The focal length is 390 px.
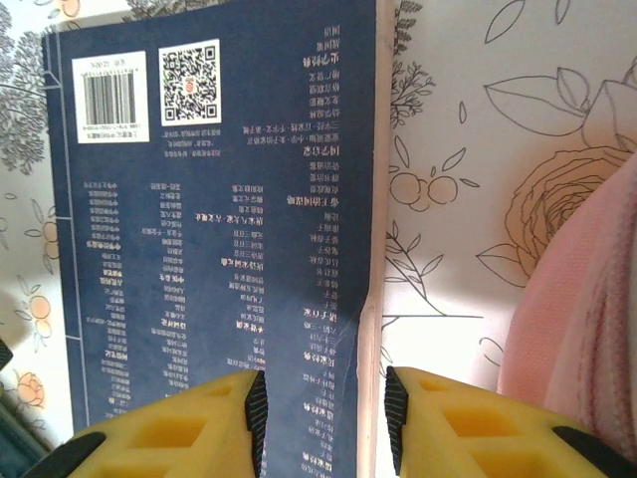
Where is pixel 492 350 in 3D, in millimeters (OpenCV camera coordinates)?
(50, 32, 113)

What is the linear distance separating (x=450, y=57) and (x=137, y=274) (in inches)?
4.93

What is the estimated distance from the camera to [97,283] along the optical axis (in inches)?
5.87

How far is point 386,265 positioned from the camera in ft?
0.39

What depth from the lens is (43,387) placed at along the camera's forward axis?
18.1 cm

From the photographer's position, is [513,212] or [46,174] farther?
[46,174]

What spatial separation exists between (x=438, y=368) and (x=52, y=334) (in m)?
0.17

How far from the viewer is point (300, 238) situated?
116 mm

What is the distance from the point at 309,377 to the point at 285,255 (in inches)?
1.55

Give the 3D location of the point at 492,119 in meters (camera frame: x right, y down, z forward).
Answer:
(0.046, -0.032, 0.105)

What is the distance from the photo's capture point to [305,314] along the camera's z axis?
0.12 m

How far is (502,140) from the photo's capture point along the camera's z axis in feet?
0.34

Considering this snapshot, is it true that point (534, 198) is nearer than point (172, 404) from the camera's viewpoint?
No

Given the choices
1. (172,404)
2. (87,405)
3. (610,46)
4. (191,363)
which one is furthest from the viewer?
(87,405)

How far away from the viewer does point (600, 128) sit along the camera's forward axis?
0.10 meters

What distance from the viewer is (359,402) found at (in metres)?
0.12

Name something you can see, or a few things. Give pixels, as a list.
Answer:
- student bag (586,329)

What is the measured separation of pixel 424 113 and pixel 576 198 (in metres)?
0.05
